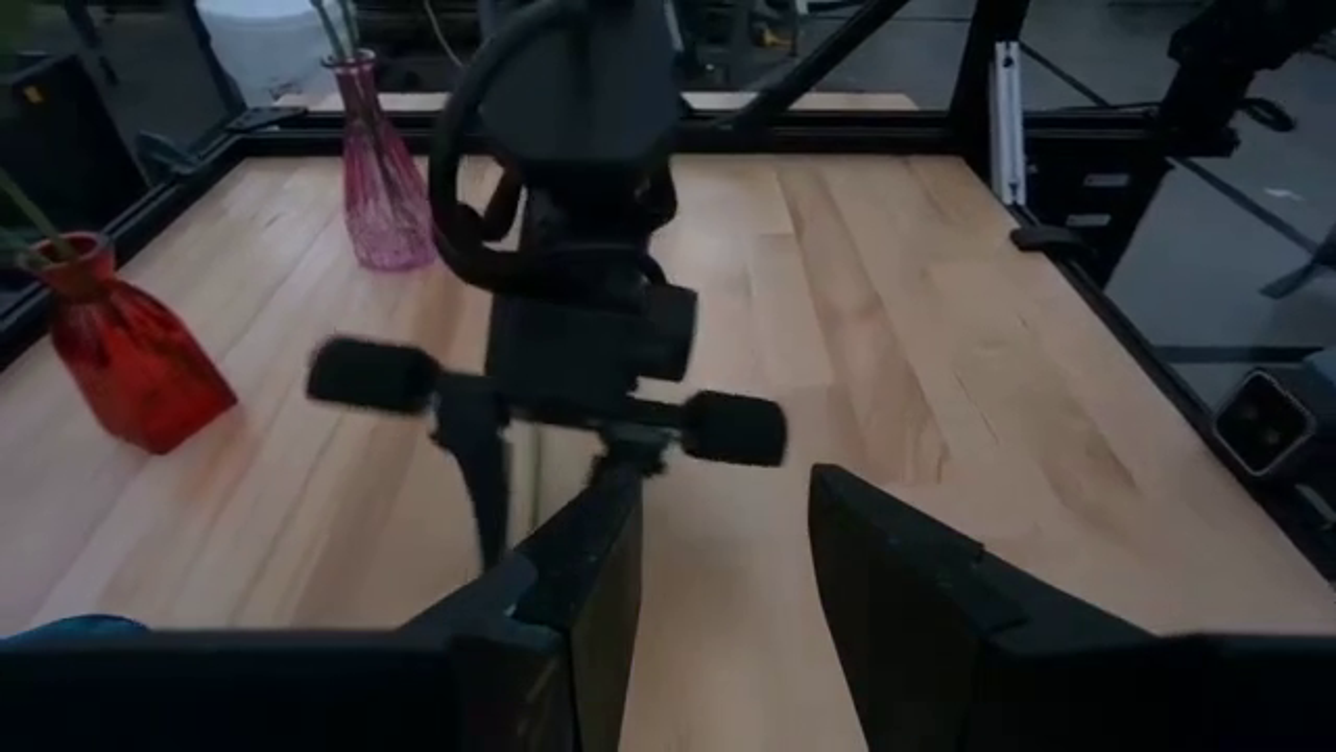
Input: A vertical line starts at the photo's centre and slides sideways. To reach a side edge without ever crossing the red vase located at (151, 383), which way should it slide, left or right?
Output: right
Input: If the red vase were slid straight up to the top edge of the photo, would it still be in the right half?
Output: no
